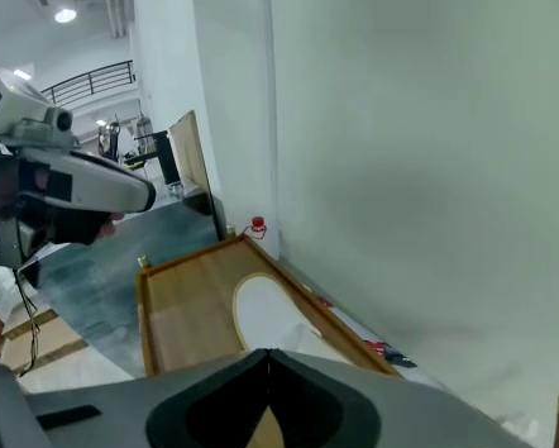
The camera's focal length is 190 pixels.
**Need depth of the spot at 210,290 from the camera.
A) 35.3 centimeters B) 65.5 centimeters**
A)

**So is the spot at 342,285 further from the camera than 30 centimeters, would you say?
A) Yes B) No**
A)

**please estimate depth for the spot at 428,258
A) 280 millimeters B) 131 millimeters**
A)

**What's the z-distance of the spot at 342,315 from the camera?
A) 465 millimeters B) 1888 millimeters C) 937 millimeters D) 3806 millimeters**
A)

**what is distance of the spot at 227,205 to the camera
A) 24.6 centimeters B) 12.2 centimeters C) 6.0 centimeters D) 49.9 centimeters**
D)

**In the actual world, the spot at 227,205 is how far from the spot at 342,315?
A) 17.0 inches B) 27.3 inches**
A)

